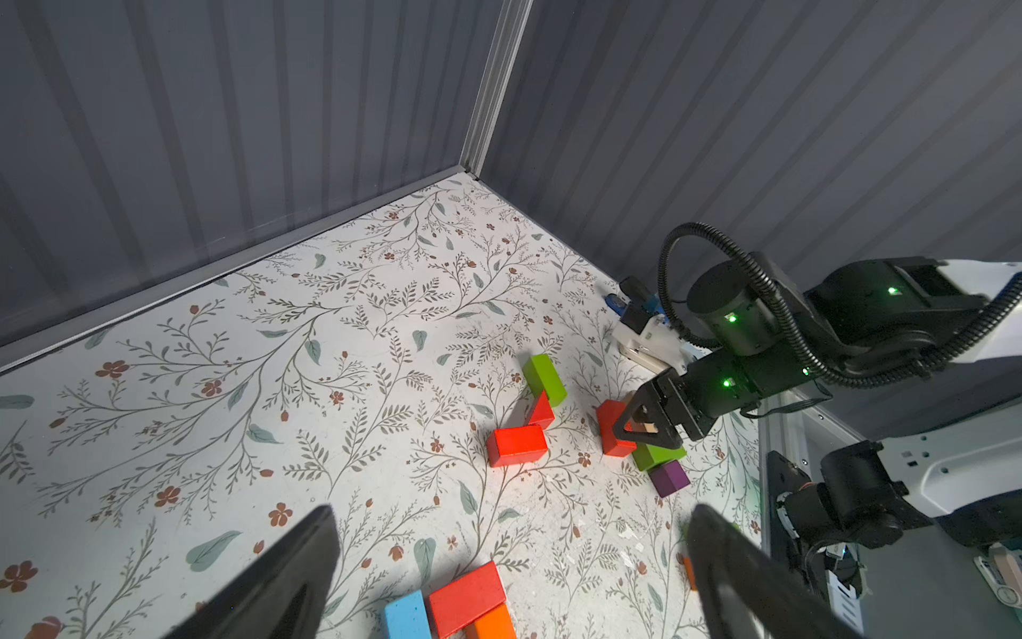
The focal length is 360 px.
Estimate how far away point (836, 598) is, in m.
0.44
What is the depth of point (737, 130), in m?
0.56
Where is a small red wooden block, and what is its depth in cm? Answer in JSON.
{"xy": [615, 449], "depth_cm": 44.1}
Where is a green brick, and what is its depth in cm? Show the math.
Position in the image: (541, 374)
Opposite edges: (532, 356), (556, 405)
Size in pixels = sqrt((556 - 532)^2 + (405 - 356)^2) = 55 px
Physical size: about 6.5 cm
Depth = focal length * physical size / size in pixels = 360 * 6.5 / 55 = 42.5 cm
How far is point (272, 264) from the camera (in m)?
0.44
